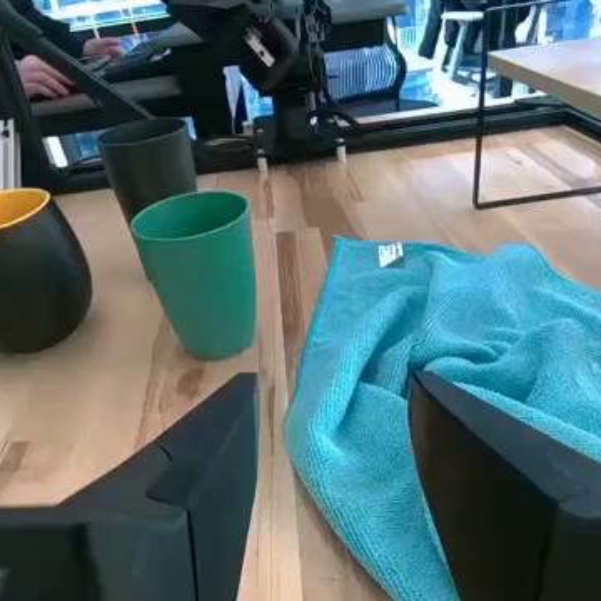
Query: If a text caption were centered exactly between the black cup seen at (9,267) and the teal cup seen at (191,256), on which side of the caption would the black cup seen at (9,267) be: left or right?
Result: left
Query: Sweeping a vertical line from the image's left edge toward its right, would it reach the black cup seen at (9,267) before the teal cup seen at (191,256)?
Result: yes
